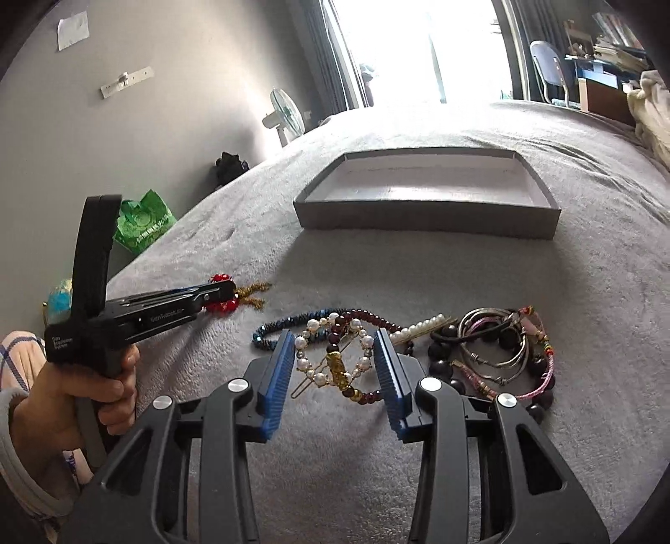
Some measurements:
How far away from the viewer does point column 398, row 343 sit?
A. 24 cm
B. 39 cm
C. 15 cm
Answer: C.
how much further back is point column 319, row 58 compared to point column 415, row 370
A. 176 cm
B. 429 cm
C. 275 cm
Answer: A.
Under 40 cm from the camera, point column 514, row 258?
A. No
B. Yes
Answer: B.
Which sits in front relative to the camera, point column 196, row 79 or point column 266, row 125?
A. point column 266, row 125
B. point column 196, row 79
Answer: B.
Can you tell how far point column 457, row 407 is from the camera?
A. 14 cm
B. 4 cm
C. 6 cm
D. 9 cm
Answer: C.
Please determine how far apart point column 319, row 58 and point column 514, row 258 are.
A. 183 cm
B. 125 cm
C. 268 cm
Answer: C.
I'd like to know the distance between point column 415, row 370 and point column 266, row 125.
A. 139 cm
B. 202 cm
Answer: B.
